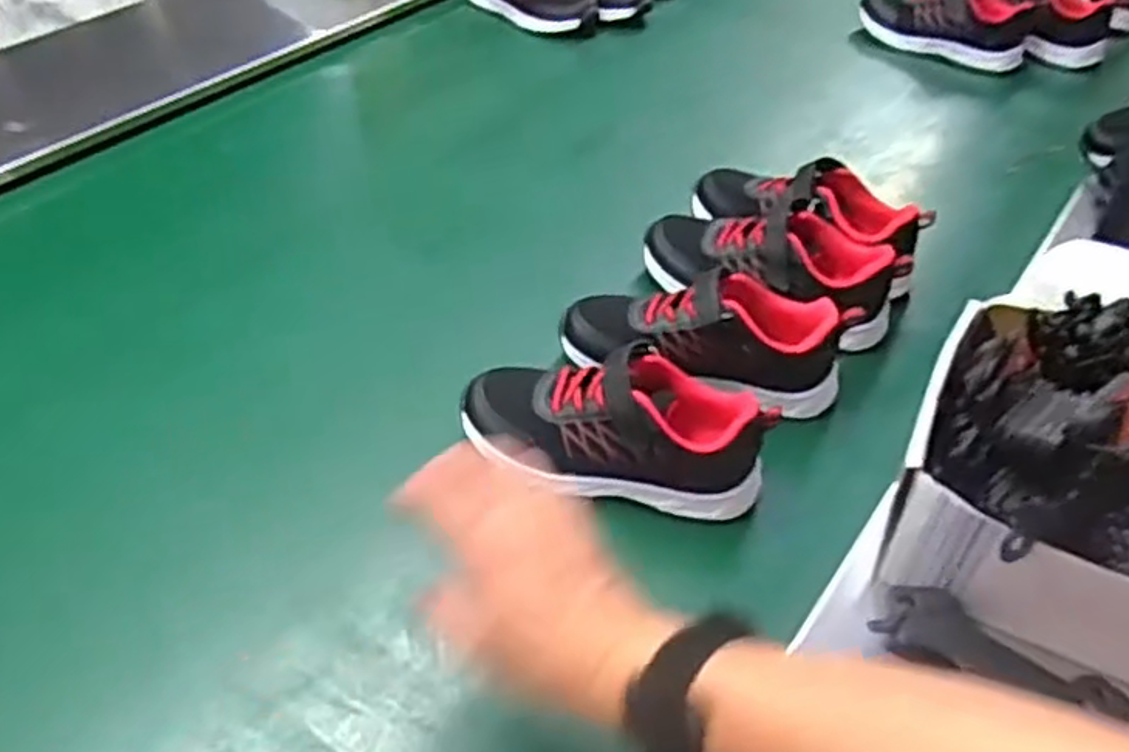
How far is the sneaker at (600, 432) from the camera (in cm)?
60.5
